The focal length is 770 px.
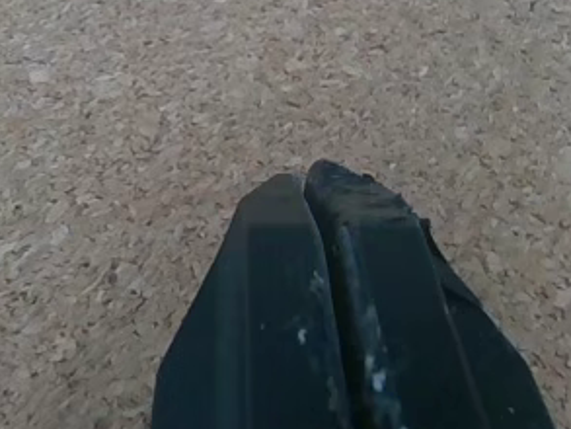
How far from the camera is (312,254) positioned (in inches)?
3.12

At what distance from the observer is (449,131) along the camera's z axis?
121 millimetres

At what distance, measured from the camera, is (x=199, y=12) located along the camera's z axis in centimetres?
13.6

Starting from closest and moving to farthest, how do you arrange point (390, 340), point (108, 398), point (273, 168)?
point (390, 340)
point (108, 398)
point (273, 168)

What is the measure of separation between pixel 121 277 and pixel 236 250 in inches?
1.13

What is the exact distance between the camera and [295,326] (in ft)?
0.23

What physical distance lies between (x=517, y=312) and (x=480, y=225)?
0.01 m

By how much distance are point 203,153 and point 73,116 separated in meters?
0.02

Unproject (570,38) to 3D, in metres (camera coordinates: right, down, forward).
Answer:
(0.050, -0.031, 0.134)

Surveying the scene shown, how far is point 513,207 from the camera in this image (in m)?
0.11

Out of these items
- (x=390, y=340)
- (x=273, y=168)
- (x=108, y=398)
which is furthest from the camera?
(x=273, y=168)

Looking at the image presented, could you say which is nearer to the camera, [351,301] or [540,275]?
[351,301]

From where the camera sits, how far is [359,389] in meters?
0.06

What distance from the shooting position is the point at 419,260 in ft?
0.25

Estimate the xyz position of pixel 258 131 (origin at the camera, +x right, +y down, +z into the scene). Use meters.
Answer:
(-0.004, -0.013, 0.120)

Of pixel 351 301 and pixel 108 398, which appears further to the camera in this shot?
pixel 108 398

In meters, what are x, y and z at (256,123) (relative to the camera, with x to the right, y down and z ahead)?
(-0.005, -0.014, 0.121)

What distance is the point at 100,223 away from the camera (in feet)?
0.36

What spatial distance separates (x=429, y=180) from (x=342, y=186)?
0.082 feet

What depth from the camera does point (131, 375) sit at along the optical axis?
9.6 cm

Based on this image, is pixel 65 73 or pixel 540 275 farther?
pixel 65 73
